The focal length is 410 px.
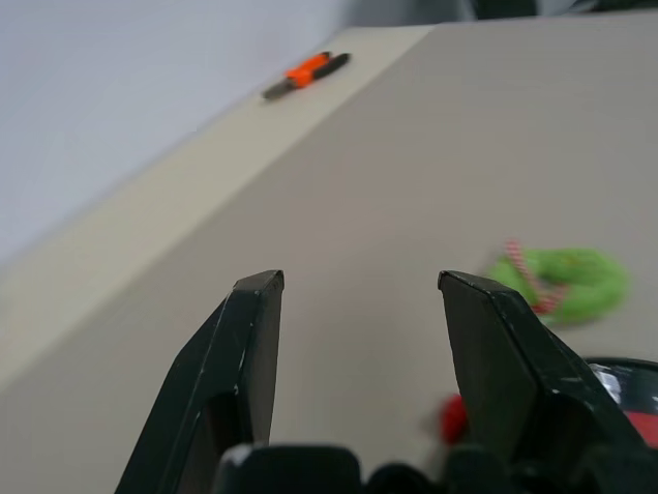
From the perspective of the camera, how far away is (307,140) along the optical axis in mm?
500

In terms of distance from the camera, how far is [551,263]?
9.56 inches

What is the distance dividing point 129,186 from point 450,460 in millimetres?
582

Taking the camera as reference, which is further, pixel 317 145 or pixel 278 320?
pixel 317 145

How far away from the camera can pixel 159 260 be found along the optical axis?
1.335 ft

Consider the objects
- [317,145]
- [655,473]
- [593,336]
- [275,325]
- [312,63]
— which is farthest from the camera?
[312,63]

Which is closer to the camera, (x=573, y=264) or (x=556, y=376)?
(x=556, y=376)

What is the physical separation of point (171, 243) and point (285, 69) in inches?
16.20

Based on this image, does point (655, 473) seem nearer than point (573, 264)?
Yes

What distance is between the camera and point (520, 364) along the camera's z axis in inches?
2.52

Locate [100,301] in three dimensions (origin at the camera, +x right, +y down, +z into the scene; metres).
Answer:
(-0.218, 0.053, 0.387)

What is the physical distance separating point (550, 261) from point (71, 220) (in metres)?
0.520

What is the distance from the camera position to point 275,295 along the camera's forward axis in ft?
0.293

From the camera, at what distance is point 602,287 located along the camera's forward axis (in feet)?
0.720

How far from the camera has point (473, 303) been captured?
0.083m

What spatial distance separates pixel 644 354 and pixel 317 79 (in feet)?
1.872

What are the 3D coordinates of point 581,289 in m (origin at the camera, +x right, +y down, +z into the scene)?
(0.139, 0.024, 0.224)

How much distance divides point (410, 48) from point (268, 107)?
0.236 metres

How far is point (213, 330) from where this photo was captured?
7.0 centimetres

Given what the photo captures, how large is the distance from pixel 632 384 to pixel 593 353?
2.3cm

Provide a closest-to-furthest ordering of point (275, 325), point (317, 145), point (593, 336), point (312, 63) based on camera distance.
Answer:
point (275, 325)
point (593, 336)
point (317, 145)
point (312, 63)

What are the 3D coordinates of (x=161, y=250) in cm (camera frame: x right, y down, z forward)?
(-17.3, 0.4, 42.1)

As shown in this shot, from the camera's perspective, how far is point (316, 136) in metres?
0.502
